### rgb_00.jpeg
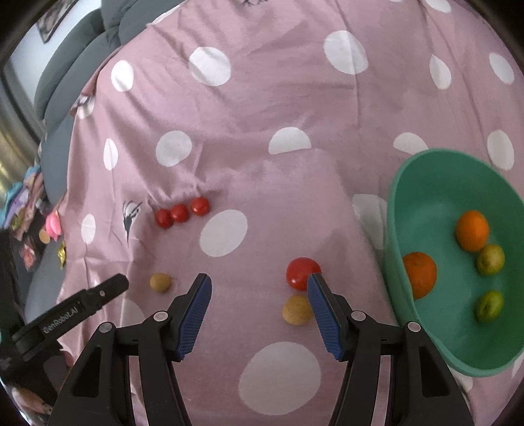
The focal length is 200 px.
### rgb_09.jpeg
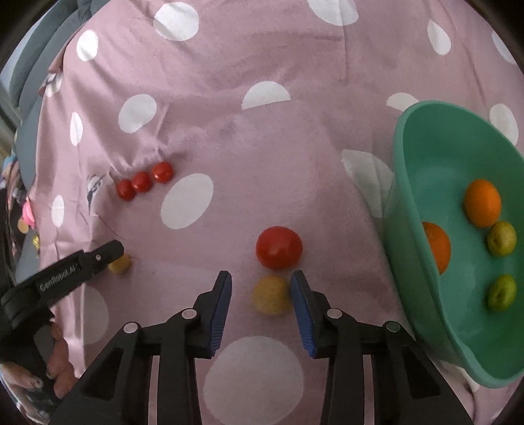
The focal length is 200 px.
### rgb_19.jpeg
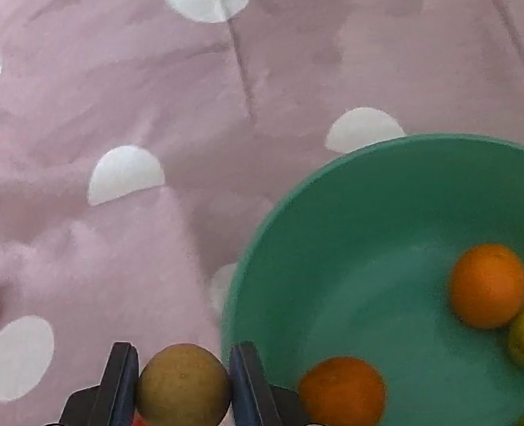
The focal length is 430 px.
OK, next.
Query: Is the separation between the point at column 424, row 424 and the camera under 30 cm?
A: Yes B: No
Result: A
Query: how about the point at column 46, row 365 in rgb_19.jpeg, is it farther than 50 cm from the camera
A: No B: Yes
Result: A
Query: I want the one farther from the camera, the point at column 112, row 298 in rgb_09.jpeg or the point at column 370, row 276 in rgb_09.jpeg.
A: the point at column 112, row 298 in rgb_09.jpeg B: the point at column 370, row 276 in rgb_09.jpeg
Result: A
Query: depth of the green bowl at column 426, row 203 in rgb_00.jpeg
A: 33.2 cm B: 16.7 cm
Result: B
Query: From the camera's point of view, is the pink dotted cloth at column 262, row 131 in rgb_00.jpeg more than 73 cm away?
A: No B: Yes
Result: A
